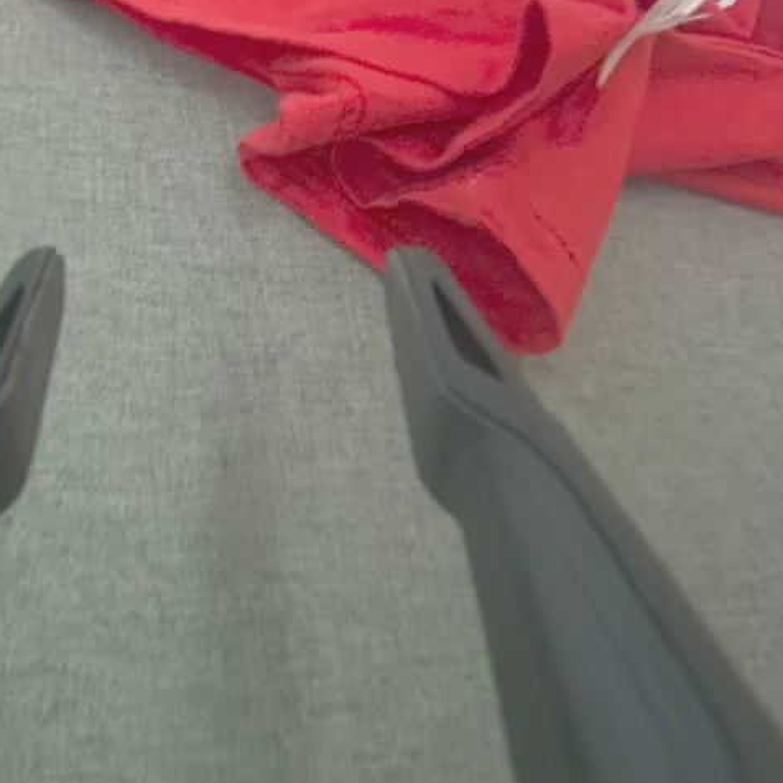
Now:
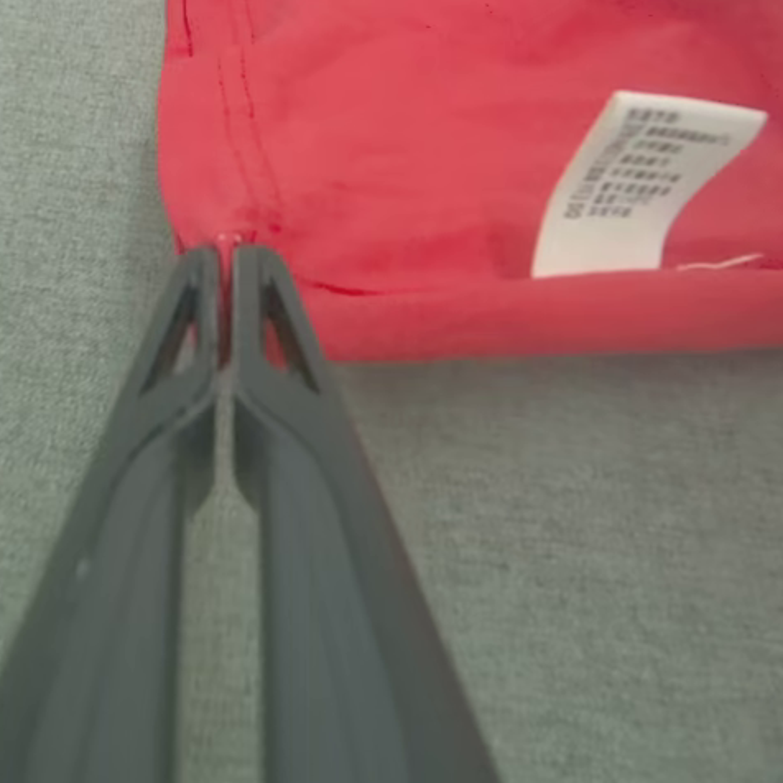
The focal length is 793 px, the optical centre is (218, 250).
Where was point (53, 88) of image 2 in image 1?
out of view
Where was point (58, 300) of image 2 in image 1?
out of view
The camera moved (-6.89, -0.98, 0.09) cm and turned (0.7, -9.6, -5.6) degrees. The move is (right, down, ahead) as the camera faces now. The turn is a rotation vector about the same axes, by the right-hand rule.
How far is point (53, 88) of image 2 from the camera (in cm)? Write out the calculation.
Match in image 1: out of view, so can't triangulate
Depth by eye ≈ 19.9 cm
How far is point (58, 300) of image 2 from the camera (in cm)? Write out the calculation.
Match in image 1: out of view, so can't triangulate
Depth by eye ≈ 16.0 cm
